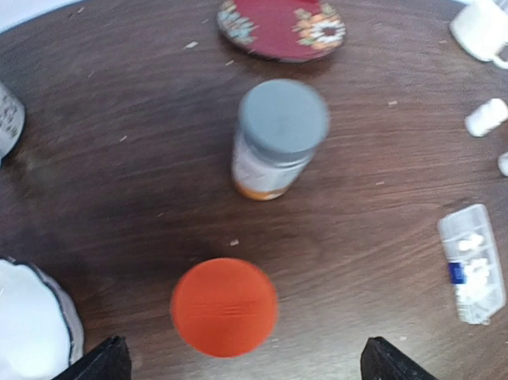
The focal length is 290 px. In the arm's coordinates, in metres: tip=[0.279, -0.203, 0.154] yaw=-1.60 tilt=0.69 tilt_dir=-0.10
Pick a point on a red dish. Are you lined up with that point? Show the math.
Red dish: at (285, 29)
Where the gripper would land if it went straight down: (241, 338)
Error right in the picture ~ 0.057 m
Error up in the picture ~ 0.327 m
Picture right, in the arm's axes = (cos(yaw), sin(yaw)) = (cos(-1.60), sin(-1.60)) = (-0.029, -1.000)
Picture up, in the arm's axes = (-sin(yaw), cos(yaw)) = (1.000, -0.029)
Move = error right * picture right + error up * picture up = 0.057 * (-0.029, -1.000) + 0.327 * (1.000, -0.029) = (0.325, -0.066) m
Goal = tip + move = (0.279, -0.203) + (0.325, -0.066) = (0.604, -0.269) m
Length of the move = sqrt(0.325**2 + (-0.066)**2) = 0.332 m
Lined up (within 0.02 m)? 0.332 >= 0.02, so no
